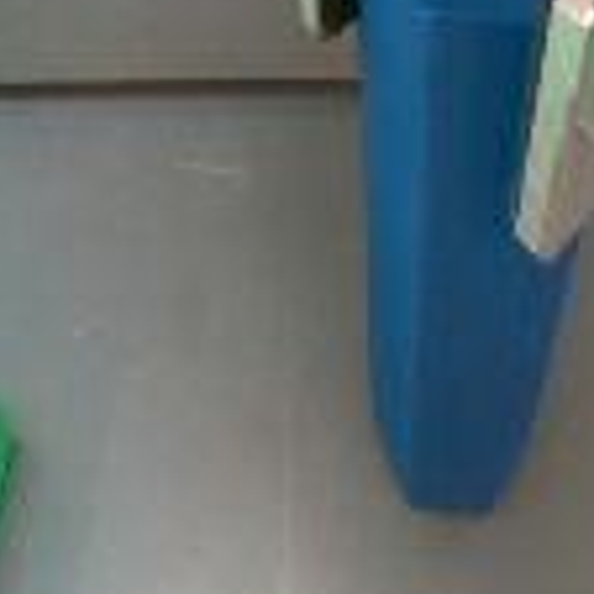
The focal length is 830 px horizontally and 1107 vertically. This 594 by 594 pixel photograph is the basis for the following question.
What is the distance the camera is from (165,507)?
0.844 feet

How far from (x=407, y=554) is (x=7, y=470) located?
0.12 m

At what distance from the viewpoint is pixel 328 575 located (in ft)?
0.80

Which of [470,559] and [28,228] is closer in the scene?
[470,559]

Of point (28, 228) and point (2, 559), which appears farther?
point (28, 228)

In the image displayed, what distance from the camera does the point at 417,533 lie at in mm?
246

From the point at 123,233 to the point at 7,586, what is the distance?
9.6cm

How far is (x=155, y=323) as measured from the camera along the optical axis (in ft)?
0.93

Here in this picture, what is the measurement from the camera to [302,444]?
26.1cm

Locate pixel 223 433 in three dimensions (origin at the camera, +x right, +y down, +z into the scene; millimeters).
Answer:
(-22, 32, 265)

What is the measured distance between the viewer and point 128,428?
0.883 ft

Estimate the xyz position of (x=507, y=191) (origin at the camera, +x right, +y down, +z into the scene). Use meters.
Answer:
(0.039, -0.015, 0.149)

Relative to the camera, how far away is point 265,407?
0.877ft

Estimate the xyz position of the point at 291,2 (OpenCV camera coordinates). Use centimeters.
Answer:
(-0.1, -8.2, 30.6)

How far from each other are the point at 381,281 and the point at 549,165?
0.07 meters

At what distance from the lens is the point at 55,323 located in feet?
0.94

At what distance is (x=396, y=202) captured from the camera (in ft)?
0.56

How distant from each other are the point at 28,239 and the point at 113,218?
0.096 ft

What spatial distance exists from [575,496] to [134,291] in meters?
0.15

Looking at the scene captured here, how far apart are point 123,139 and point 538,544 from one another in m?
0.19
